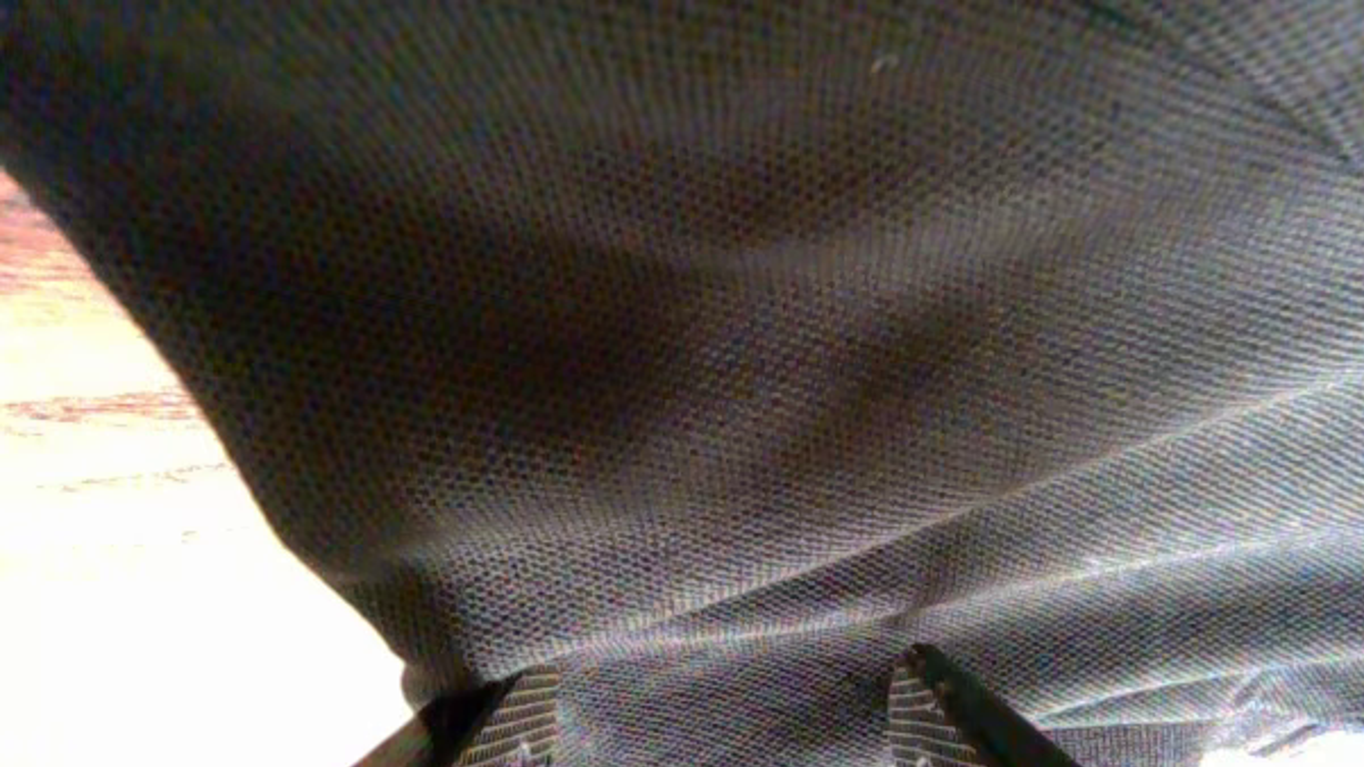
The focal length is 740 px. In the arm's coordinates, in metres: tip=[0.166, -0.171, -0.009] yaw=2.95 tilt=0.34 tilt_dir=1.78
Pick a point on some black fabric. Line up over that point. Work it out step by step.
Black fabric: at (759, 341)
Spot straight below the gripper: (722, 670)
Offset right in the picture ≈ 0.003 m
Offset up in the picture ≈ 0.053 m
Picture right, in the arm's axes = (cos(yaw), sin(yaw)) = (cos(2.95), sin(2.95)) = (-0.982, 0.190)
Picture up, in the arm's axes = (-sin(yaw), cos(yaw)) = (-0.190, -0.982)
Move = offset right × picture right + offset up × picture up = 0.003 × (-0.982, 0.190) + 0.053 × (-0.190, -0.982) = (-0.013, -0.051) m
New position = tip + move = (0.166, -0.171) + (-0.013, -0.051) = (0.153, -0.222) m
Distance to move = √((-0.013)² + (-0.051)²) = 0.053 m
Lined up before the move (within 0.02 m)? 0.053 ≥ 0.02, so no
